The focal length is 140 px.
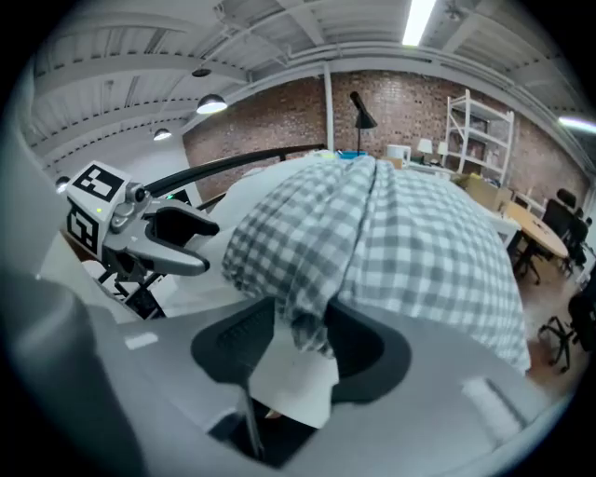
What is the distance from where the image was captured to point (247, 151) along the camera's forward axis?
3.35 m

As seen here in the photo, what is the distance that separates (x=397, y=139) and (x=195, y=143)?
618.3 cm

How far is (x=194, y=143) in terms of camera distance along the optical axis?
12.980 feet

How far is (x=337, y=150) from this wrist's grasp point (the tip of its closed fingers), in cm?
302.7

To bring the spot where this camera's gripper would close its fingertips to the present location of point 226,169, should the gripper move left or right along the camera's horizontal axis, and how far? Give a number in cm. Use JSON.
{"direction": "left", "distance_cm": 49.4}

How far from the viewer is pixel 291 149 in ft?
5.03

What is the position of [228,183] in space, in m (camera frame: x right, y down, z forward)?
(-2.394, -1.607, 4.272)

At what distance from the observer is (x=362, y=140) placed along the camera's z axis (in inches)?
87.32

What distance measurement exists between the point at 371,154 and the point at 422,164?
101.9 cm

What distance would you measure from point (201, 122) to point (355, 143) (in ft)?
15.87

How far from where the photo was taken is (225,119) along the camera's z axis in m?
3.04

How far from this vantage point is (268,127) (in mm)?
2783

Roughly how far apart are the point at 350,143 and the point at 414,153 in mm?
1218

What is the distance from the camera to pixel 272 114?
257.3cm

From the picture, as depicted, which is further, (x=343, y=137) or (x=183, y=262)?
(x=343, y=137)

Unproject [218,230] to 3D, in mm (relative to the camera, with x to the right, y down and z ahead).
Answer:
(-126, -2, 199)

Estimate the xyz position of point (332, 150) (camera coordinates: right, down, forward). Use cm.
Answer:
(62.9, -157.0, 244.9)

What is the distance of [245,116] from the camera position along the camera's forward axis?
110.99 inches

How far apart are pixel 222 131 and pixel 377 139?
13.433 ft

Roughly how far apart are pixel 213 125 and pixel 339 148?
3.85 metres

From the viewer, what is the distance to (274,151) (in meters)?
1.25

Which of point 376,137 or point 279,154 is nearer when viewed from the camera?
point 279,154

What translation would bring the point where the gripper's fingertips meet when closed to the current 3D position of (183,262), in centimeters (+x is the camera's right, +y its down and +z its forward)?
(-12.1, -2.0, 2.0)

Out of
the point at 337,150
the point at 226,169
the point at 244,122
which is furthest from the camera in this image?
the point at 244,122

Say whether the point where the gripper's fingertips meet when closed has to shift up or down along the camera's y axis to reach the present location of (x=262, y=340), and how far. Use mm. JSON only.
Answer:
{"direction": "down", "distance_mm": 34}

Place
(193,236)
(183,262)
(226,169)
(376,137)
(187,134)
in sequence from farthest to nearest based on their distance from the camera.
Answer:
(187,134)
(376,137)
(226,169)
(193,236)
(183,262)
